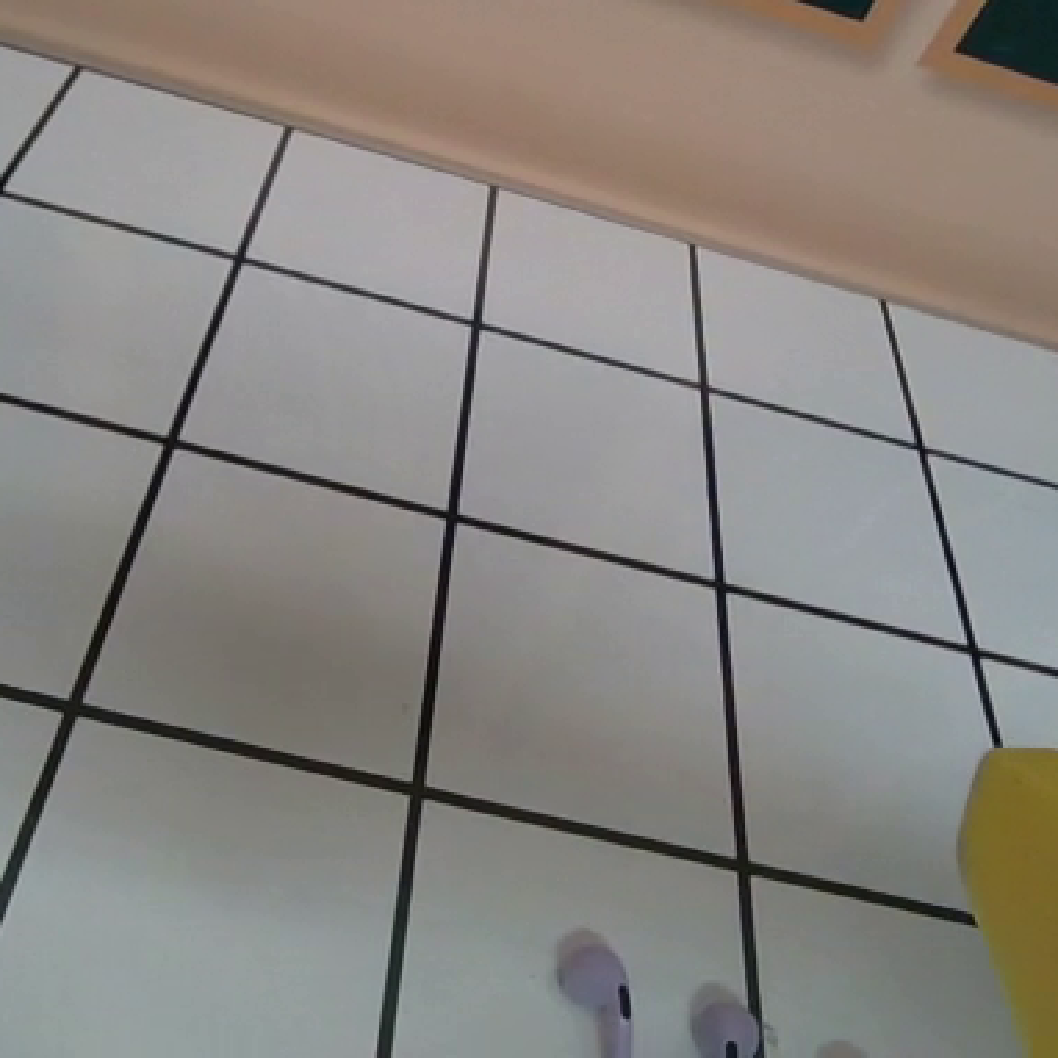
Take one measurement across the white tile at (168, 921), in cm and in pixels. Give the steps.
True size ≈ 9.4 cm
Endpoints: (18, 887), (383, 970)
Apparent size = √((383 − 18)² + (970 − 887)²) = 374 px
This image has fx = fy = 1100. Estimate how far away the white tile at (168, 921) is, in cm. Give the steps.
Distance from the camera = focal length × true size / apparent size = 1100 × 9.4 / 374 = 27.6 cm
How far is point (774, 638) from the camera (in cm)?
38.1
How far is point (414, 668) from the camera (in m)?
0.339
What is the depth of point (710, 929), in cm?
30.6
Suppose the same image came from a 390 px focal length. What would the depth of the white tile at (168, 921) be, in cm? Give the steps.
Distance from the camera = focal length × true size / apparent size = 390 × 9.4 / 374 = 9.8 cm
